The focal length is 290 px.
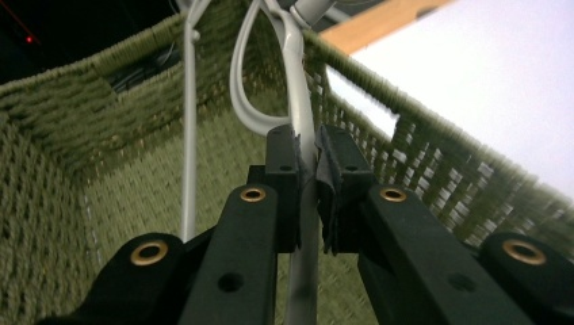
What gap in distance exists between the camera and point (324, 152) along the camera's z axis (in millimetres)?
103

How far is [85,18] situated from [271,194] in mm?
1625

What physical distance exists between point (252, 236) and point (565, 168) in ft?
1.073

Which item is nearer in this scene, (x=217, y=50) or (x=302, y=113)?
(x=302, y=113)

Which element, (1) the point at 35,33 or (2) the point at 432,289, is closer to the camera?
(2) the point at 432,289

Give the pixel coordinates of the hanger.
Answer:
[298,110]

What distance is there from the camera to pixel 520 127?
0.971ft

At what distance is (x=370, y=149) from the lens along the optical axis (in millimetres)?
236

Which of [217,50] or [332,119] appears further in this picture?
[217,50]

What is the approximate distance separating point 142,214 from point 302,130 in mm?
231

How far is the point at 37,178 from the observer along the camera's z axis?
0.264 meters

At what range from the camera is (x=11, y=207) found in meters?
0.221

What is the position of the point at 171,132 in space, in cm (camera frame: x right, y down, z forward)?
(-13.4, -3.6, 33.9)

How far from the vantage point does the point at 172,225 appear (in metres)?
0.271

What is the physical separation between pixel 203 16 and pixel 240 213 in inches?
11.26

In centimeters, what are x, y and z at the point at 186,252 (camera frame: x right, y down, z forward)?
(-2.2, 2.0, 6.4)

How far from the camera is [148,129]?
335 mm

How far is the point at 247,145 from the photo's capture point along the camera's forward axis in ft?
1.032
